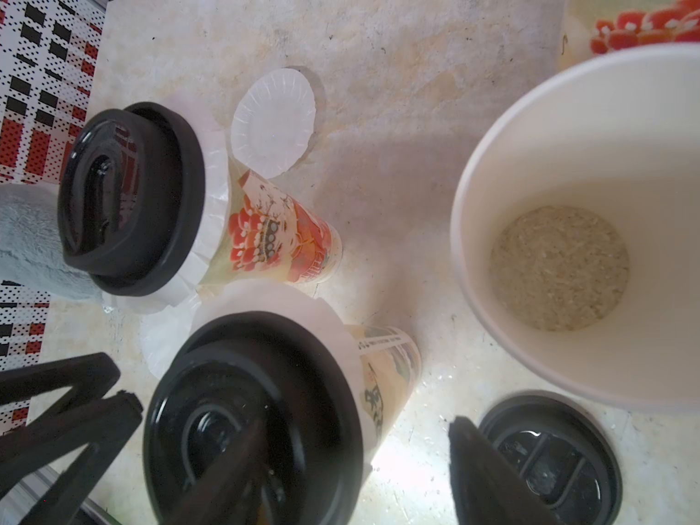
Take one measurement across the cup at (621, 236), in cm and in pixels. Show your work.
Actual span: about 8.8 cm
Endpoints: (621, 52), (621, 407)
Span in the image = 407 - 52 = 355 px
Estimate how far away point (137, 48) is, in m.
0.480
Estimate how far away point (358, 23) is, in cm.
32.3
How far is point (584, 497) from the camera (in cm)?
19.8
